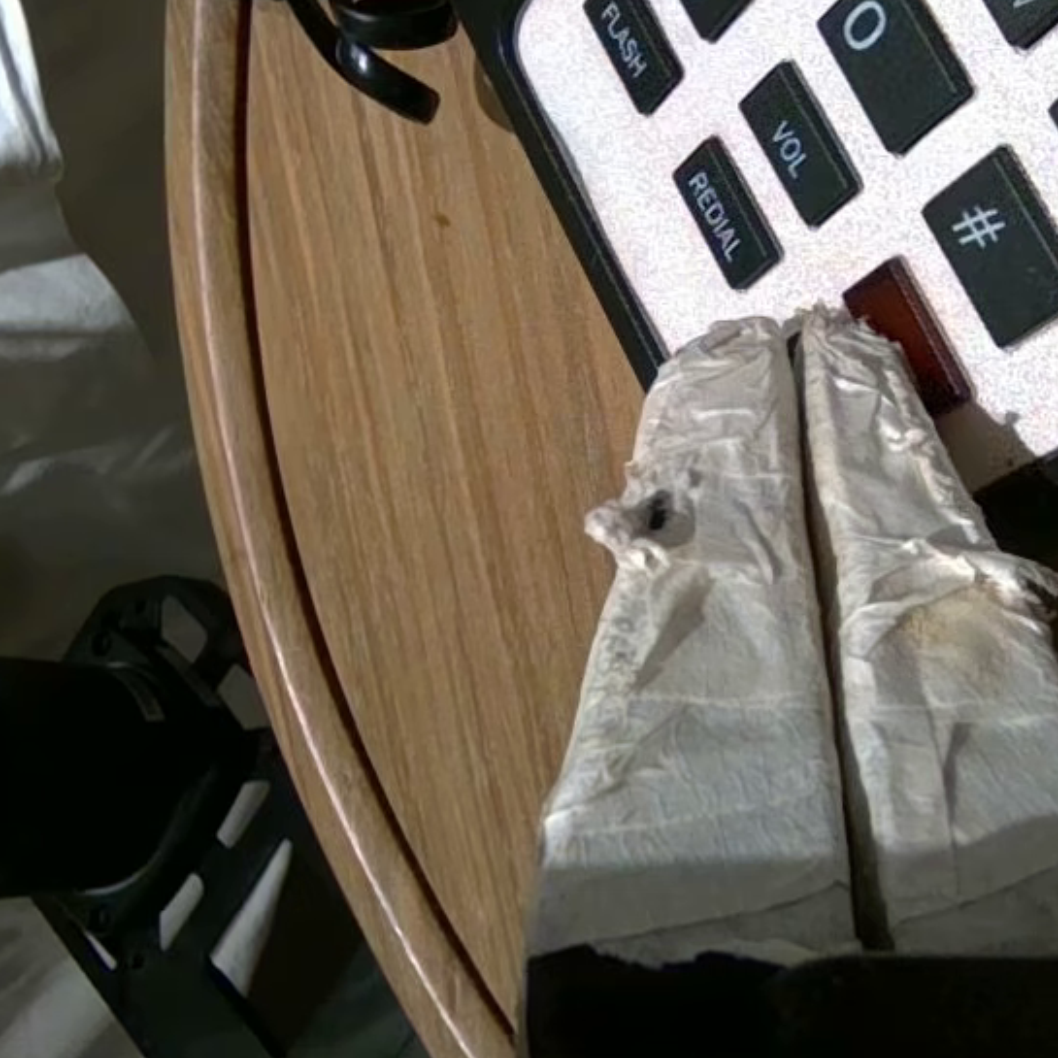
length the hash key please

Roughly 1.5 centimetres.

Based on this photo, what's the distance between the hash key and the red button?

Roughly 1.3 centimetres.

